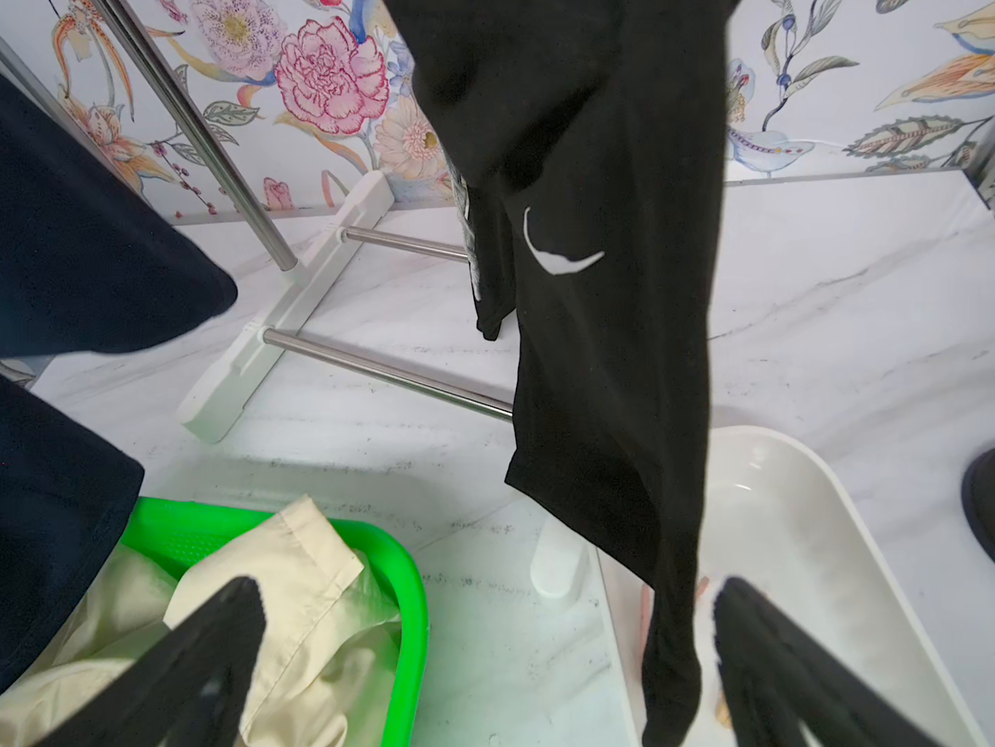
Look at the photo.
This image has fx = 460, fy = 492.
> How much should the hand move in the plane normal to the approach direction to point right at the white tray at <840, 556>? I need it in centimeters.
Right 22.8 centimeters, down 16.0 centimeters.
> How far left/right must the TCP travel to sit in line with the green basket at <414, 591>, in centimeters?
Left 4.3 centimeters.
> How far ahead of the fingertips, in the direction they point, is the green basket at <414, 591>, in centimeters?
About 12.2 centimeters.
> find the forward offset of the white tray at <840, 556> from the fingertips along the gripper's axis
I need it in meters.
About 0.149 meters.
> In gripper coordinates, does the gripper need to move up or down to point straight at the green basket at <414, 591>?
Down.
